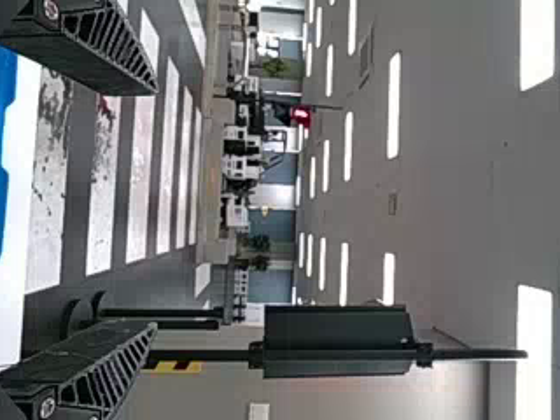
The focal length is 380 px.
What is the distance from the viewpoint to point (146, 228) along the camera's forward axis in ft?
11.949

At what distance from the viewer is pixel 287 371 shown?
1.714m

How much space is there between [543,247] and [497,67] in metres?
1.252

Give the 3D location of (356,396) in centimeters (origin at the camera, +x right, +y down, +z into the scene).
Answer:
(47.8, 117.1, 235.0)

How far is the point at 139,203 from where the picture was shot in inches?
134.75

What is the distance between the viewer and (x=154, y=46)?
142.40 inches

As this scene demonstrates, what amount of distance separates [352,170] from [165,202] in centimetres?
312.5

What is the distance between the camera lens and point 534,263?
2.039m

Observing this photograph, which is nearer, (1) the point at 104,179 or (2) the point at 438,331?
(1) the point at 104,179

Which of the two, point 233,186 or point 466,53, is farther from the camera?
point 233,186

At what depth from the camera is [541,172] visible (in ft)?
6.620

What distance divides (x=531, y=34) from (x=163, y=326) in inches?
111.73

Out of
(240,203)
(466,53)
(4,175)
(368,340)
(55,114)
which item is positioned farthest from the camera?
(240,203)

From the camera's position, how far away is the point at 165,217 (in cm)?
435.6

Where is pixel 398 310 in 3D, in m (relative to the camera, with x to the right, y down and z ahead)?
(0.567, 0.484, 1.793)

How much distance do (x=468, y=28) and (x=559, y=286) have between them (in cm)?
203.0

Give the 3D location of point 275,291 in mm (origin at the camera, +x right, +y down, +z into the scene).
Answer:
(-120, 2403, 11210)

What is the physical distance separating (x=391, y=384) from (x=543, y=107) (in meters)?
1.875

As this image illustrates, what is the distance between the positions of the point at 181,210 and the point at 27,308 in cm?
335.3

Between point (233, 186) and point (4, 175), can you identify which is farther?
point (233, 186)

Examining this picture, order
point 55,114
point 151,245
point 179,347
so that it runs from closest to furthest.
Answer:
point 55,114, point 179,347, point 151,245

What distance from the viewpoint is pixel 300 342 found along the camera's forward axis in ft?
5.629

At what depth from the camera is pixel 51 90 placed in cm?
196.7
